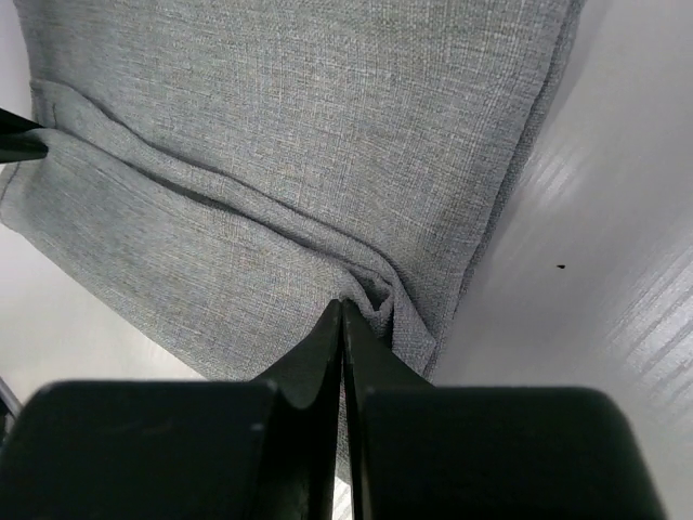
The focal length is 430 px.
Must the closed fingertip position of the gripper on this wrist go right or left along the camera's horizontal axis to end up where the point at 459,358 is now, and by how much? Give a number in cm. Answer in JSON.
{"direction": "right", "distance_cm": 3.9}

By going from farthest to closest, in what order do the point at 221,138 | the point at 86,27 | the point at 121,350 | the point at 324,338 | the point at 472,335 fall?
the point at 121,350 > the point at 86,27 > the point at 221,138 > the point at 472,335 > the point at 324,338

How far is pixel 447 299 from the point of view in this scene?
133 millimetres

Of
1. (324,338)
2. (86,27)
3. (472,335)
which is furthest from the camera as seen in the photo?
(86,27)

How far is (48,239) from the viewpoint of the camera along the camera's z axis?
231 millimetres

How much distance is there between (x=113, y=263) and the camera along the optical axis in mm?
212

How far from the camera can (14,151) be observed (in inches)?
8.09

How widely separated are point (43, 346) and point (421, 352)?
11.17 inches

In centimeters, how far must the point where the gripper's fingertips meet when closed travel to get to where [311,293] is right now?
1.5

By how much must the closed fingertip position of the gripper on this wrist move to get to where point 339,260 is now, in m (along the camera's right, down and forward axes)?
(0.000, -0.018, 0.002)

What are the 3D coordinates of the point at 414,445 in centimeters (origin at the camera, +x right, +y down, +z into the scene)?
(0.5, 1.3, 3.0)

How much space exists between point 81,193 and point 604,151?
0.230 m

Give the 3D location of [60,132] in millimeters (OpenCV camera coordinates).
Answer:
(-148, -65, 216)

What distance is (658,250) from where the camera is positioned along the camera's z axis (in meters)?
0.104

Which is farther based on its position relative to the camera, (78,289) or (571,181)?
(78,289)

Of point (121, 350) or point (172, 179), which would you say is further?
point (121, 350)

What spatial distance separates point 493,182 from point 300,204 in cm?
6.9

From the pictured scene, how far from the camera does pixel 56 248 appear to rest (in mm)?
230

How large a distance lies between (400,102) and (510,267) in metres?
0.060

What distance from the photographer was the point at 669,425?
111mm

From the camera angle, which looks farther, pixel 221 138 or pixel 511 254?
pixel 221 138

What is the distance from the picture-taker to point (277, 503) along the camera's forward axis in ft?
0.137

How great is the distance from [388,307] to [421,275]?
0.59 inches

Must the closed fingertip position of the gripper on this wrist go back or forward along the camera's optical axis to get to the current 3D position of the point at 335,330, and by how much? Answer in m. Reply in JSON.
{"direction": "back", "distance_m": 0.036}

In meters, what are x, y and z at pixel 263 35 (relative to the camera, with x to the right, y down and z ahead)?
(-0.030, -0.079, 0.149)

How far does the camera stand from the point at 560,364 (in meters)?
0.122

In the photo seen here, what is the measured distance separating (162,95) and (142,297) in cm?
9.4
